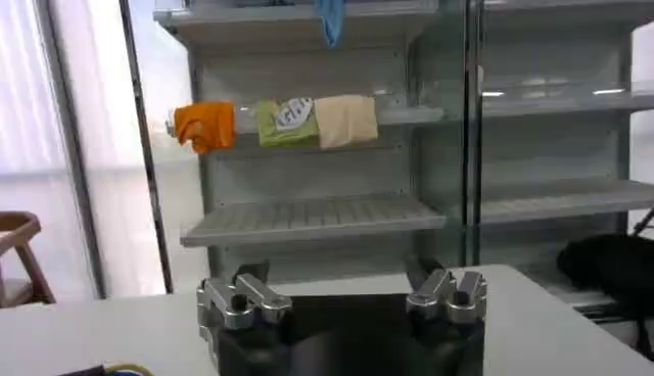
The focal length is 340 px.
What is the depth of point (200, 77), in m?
1.417
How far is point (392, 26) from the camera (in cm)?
121.7
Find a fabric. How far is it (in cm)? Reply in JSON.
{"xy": [345, 116], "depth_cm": 108.3}
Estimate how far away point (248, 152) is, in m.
1.458
